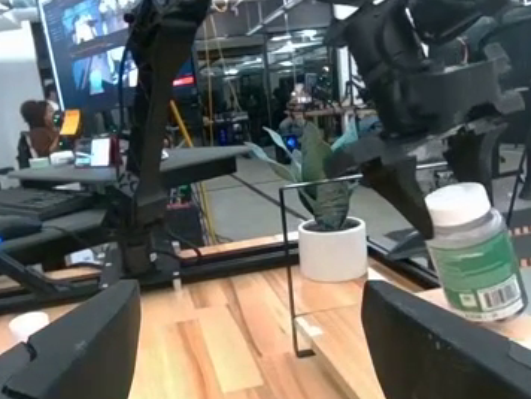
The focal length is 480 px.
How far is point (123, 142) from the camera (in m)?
0.712
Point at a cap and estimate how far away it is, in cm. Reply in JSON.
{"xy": [458, 203], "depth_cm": 41.1}
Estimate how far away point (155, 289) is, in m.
0.742
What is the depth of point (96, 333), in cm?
7.6
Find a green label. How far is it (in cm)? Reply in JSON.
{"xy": [478, 269], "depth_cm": 41.2}
